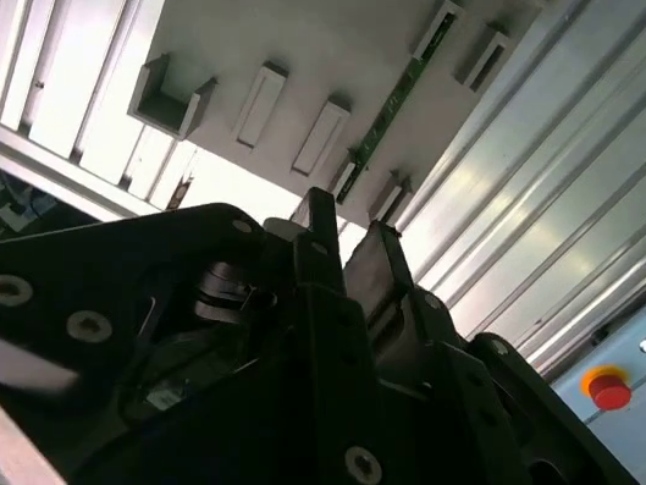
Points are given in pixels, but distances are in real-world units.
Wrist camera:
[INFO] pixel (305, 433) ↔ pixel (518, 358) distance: 7.2 cm
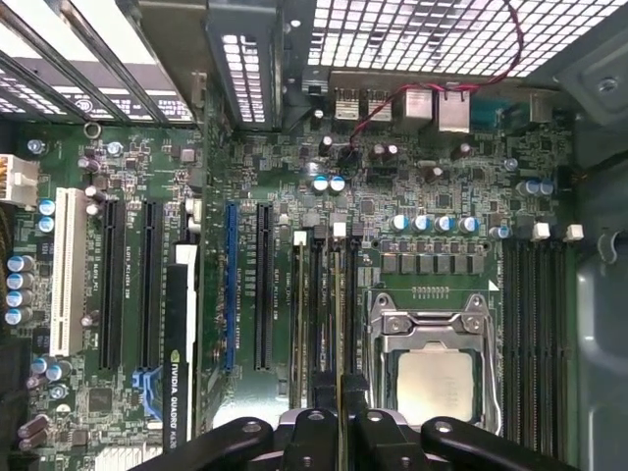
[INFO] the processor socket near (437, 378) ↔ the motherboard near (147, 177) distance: 19.6 cm
